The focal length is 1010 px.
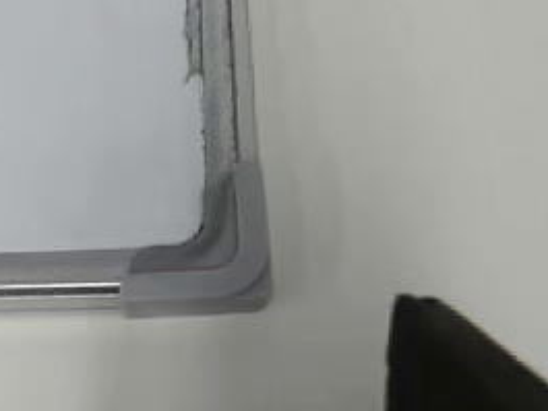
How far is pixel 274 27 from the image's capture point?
14.51 inches

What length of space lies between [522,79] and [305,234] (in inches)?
3.74

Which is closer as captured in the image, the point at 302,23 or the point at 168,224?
the point at 168,224

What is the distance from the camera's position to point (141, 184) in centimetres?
33.5

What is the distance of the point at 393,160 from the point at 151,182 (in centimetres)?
8.2

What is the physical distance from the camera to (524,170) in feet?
1.148

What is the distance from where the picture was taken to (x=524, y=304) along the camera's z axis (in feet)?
1.088

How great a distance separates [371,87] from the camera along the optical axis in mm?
361

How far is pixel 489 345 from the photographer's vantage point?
0.108 m

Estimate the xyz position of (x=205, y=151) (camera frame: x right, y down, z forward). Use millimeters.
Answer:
(-23, -18, 339)

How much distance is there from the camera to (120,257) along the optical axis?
0.320 metres

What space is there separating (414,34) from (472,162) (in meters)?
0.053

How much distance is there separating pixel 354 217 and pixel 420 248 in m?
0.023

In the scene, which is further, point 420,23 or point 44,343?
point 420,23

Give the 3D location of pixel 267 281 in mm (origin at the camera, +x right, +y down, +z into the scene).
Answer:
(-2, 24, 318)

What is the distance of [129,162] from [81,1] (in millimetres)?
69

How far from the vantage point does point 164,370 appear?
317 mm

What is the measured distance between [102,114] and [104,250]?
0.051 meters

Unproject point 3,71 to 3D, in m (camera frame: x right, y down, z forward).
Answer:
(-0.096, -0.048, 0.351)

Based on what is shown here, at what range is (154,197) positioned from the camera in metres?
0.333

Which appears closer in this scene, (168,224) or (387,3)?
(168,224)
